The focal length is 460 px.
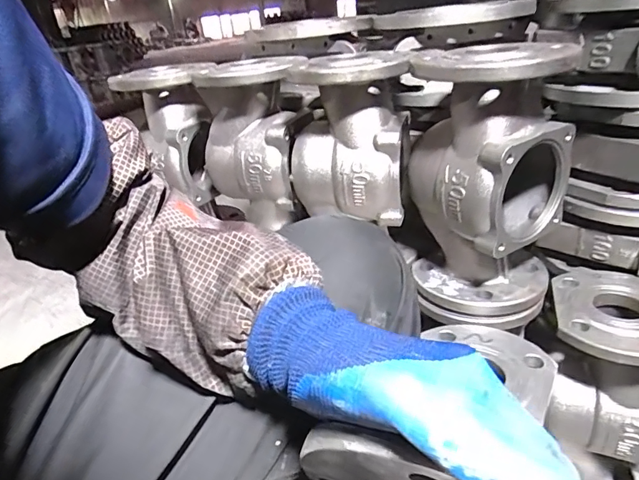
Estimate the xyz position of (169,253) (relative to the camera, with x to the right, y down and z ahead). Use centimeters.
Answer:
(-8.9, 0.8, 27.0)

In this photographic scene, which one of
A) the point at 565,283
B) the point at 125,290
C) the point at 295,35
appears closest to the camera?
the point at 125,290

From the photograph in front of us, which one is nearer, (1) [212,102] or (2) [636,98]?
(2) [636,98]

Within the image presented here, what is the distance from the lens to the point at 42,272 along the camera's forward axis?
4.062 ft

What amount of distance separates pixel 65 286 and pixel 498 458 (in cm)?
128.1

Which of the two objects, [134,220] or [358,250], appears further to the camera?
[358,250]

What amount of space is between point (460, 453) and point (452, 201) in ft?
1.183

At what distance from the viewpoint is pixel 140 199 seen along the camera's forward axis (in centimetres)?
28.7

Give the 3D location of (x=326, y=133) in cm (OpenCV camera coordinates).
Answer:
(0.9, -13.5, 58.3)

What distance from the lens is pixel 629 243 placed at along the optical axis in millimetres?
570

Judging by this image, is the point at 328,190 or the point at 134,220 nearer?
the point at 134,220

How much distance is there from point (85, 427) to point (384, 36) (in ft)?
1.947

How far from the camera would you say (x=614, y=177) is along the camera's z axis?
54.5 centimetres

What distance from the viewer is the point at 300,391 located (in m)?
0.224

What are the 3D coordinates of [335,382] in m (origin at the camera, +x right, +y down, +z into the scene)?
(0.007, 0.063, 0.203)

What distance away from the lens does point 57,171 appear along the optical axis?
0.221 m

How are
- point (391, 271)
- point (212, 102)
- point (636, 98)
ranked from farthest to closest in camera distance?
1. point (212, 102)
2. point (636, 98)
3. point (391, 271)

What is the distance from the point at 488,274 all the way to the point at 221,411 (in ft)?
1.232

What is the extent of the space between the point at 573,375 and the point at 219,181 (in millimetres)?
524

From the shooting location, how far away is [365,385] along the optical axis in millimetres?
191

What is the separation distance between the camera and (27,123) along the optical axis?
20.1 centimetres

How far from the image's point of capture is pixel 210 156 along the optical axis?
2.187ft

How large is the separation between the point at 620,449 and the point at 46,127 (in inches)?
25.03
